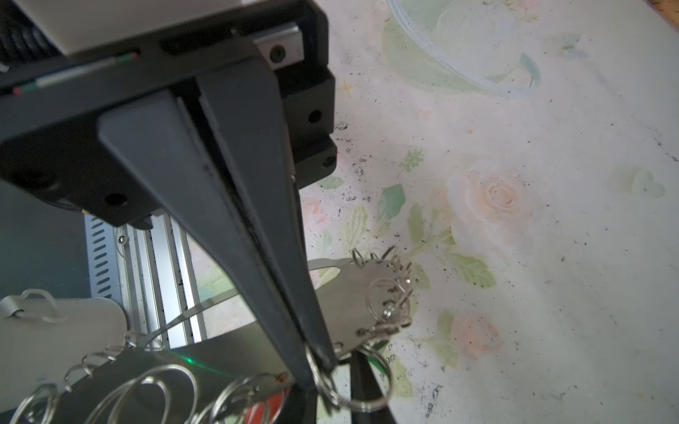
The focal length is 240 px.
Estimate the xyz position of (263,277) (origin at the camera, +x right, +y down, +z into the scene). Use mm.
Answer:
(-17, 13, 61)

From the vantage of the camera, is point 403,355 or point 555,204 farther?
point 555,204

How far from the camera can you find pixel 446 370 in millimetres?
245

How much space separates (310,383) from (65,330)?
0.983 ft

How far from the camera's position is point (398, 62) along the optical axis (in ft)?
1.146

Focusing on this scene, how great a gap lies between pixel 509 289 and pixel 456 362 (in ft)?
0.308

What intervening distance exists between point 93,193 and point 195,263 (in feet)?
0.826

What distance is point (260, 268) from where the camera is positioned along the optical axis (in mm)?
61

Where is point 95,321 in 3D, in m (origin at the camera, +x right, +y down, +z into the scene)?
(-0.255, 0.097, 0.254)

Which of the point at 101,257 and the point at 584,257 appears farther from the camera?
the point at 101,257

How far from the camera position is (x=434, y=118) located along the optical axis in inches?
12.59

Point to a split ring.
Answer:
(331, 394)

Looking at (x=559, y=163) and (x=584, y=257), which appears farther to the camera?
(x=559, y=163)

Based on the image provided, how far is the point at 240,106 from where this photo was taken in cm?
6.3

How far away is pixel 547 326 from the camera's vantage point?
246mm

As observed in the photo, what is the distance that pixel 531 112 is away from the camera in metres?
0.308

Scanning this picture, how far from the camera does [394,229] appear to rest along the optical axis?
0.287 m

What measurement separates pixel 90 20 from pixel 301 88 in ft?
0.191
